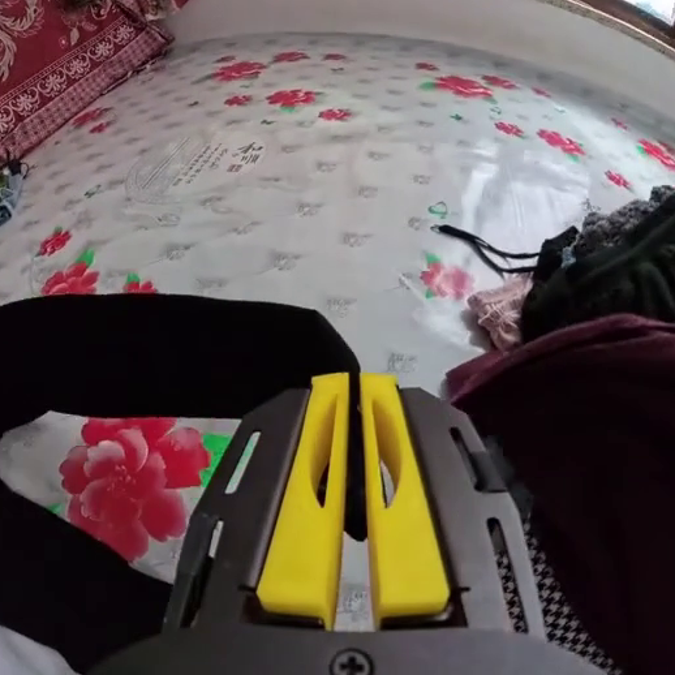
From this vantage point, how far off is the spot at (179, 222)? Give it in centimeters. approx. 65.9 centimeters
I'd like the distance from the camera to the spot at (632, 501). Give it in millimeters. approx. 219 millimeters
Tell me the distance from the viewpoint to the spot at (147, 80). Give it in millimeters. approx. 1228 millimeters
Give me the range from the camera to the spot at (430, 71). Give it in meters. approx. 1.137 meters
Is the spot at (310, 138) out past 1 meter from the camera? no
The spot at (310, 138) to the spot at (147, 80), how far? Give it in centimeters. approx. 103.4 centimeters
